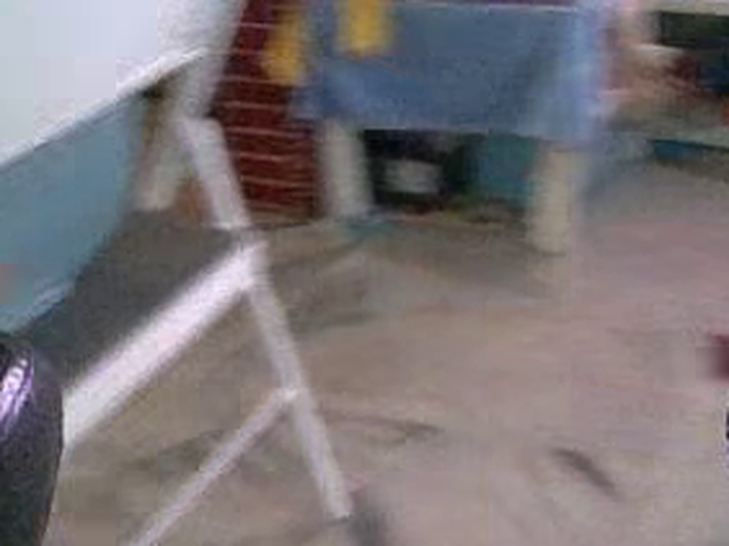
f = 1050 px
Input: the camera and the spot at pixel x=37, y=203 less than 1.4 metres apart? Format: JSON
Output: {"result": true}
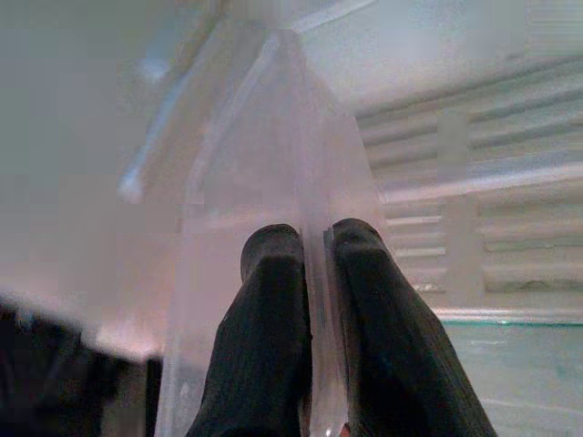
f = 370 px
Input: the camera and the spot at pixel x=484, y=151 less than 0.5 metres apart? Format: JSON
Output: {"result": true}
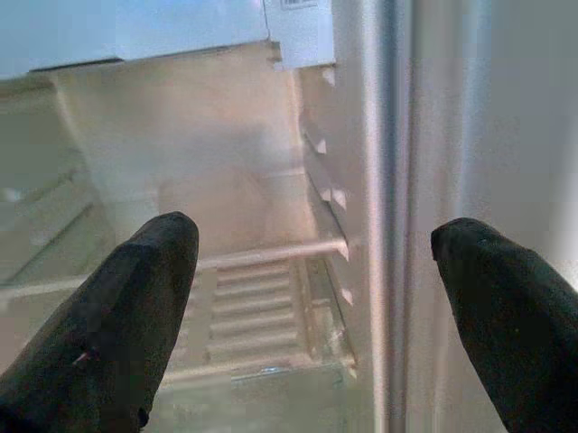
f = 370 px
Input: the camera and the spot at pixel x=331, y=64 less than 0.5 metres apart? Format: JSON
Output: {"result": true}
